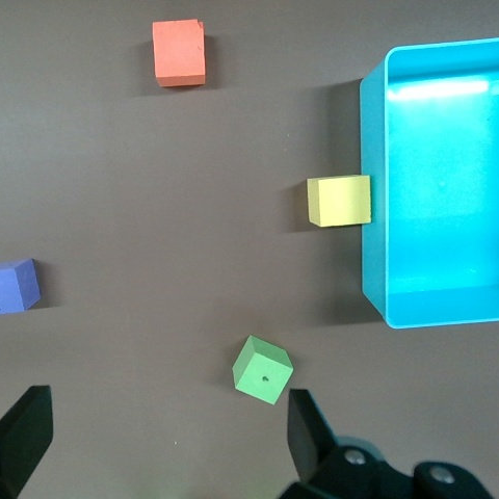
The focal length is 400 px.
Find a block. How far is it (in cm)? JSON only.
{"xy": [263, 368], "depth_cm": 54.3}
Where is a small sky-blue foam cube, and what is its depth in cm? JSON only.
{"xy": [6, 285], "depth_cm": 52.6}
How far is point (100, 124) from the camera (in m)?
0.54
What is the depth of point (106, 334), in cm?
59.8
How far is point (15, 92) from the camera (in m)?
0.53
